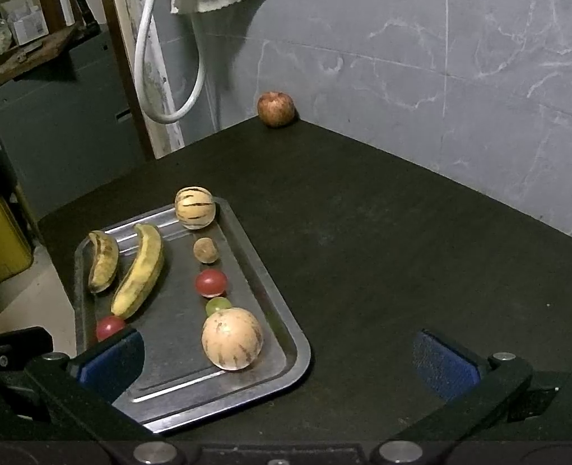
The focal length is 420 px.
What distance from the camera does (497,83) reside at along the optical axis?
0.426 m

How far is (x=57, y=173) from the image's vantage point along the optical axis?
1.168 m

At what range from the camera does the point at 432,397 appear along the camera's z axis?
0.311 metres

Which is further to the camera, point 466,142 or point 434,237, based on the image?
point 466,142

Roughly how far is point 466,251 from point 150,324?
0.347 metres

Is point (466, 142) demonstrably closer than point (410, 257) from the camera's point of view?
No

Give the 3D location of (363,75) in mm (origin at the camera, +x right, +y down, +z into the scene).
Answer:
(115, -233, 583)

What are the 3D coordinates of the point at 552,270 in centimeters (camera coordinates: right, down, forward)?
(29.3, 4.2, 39.2)

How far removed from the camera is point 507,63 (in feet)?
1.316

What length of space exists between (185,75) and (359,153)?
510 millimetres

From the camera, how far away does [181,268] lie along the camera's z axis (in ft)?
1.524

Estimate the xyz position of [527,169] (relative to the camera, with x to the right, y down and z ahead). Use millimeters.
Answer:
(297, -77, 449)

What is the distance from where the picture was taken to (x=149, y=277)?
42.2 cm

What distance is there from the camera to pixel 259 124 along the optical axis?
29.30 inches

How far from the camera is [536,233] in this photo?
441 mm

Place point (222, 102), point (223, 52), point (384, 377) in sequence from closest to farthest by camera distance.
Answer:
point (384, 377), point (223, 52), point (222, 102)

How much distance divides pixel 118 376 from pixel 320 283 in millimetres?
331

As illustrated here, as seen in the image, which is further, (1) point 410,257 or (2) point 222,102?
(2) point 222,102

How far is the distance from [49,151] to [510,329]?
4.126 feet

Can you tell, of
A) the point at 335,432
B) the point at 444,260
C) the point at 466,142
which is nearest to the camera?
the point at 335,432

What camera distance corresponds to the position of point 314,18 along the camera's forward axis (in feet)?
1.947

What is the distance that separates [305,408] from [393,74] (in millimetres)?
446

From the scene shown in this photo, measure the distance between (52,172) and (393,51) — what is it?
108.5cm
